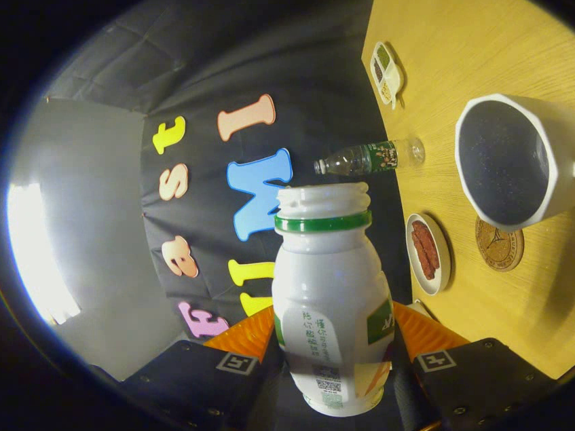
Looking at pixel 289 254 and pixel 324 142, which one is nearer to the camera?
pixel 289 254

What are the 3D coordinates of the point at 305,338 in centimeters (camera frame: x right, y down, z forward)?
(0.4, 5.8, 7.9)

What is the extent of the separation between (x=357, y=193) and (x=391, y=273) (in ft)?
2.38

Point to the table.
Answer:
[550, 286]

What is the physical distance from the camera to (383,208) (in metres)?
0.66

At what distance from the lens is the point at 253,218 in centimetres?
79.0

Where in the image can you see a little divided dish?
[387,72]

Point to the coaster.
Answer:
(499, 245)

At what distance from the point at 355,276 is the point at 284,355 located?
0.202ft

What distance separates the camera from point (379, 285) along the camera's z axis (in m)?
0.08

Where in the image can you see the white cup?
(520, 161)

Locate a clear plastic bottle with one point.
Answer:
(371, 157)

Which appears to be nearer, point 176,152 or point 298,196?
point 298,196

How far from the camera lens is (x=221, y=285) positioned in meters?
0.87

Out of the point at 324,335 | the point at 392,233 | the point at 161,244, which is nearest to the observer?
the point at 324,335

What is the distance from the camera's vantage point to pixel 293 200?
0.08 metres

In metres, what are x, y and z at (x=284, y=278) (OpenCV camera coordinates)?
(-0.002, 0.029, 0.086)

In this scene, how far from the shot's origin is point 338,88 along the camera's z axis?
2.093 feet

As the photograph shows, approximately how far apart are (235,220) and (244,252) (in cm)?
14.2

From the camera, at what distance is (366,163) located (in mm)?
375

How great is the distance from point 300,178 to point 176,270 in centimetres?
73.6

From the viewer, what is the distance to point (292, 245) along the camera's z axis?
84mm
